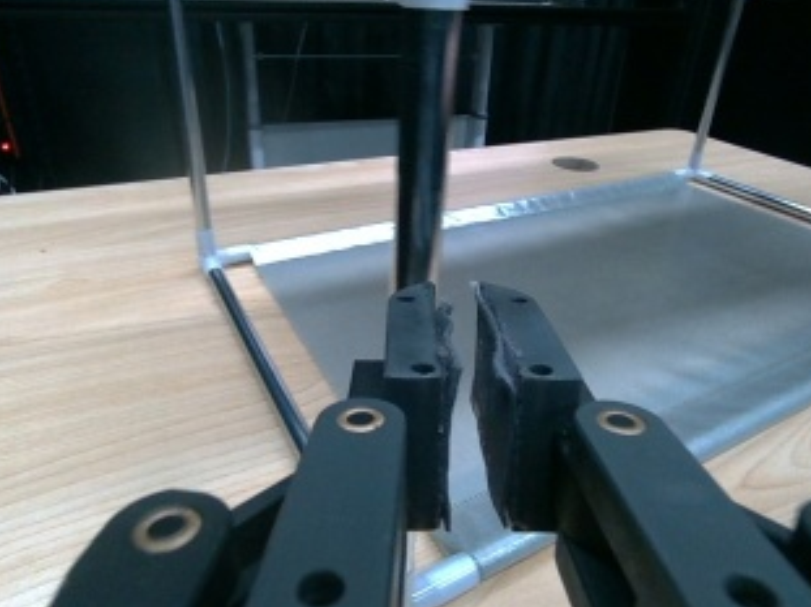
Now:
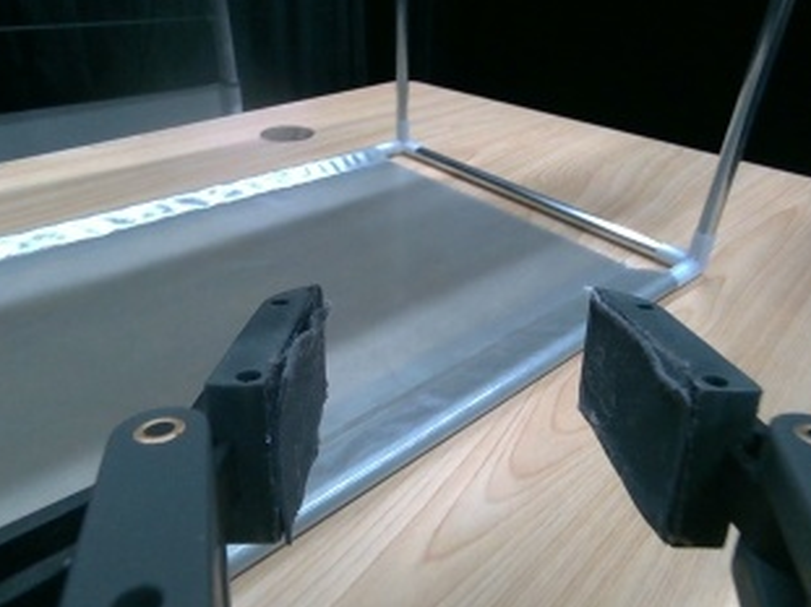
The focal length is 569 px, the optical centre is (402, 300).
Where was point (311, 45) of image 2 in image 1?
[555, 88]
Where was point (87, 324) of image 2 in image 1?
[452, 279]
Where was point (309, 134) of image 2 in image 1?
[594, 166]
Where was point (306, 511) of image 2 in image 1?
hidden
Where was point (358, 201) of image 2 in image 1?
[649, 227]
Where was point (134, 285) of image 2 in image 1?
[479, 259]
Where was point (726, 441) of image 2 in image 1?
on the gripper
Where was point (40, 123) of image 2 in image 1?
[320, 134]
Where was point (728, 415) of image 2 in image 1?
on the gripper
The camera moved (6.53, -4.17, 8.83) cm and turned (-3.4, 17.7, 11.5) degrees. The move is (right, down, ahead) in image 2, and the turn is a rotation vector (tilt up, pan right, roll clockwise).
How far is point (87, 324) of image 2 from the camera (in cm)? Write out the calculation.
In image 1: (452, 279)
Lens distortion: small
With the camera's turn undone = (452, 279) rotated by (3.4, -17.7, -11.5) degrees = (266, 252)
Shift in x = 266 - 87 = 179 px
Pixels from centre = 266 - 402 = -136 px
Depth = (focal length * move right - pixels from centre * move ahead) / shift = (569 * 6.53 - (-136) * 8.83) / 179 = (3715.57 - (-1200.88)) / 179 = 4916.45 / 179 = 27.5 cm
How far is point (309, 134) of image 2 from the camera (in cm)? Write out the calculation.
In image 1: (594, 166)
Lens distortion: small
With the camera's turn undone = (594, 166) rotated by (3.4, -17.7, -11.5) degrees = (382, 119)
Shift in x = 382 - 309 = 73 px
Pixels from centre = 382 - 402 = -20 px
Depth = (focal length * move right - pixels from centre * move ahead) / shift = (569 * 6.53 - (-20) * 8.83) / 73 = (3715.57 - (-176.6)) / 73 = 3892.17 / 73 = 53.3 cm
